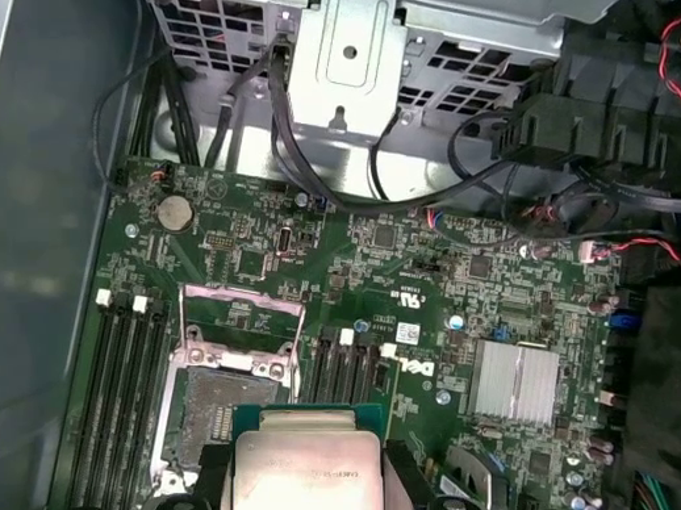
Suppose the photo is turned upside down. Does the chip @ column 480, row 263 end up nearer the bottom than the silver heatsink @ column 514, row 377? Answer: yes
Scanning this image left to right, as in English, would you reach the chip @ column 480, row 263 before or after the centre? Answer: after
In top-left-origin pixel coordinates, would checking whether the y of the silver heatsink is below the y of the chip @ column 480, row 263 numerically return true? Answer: no
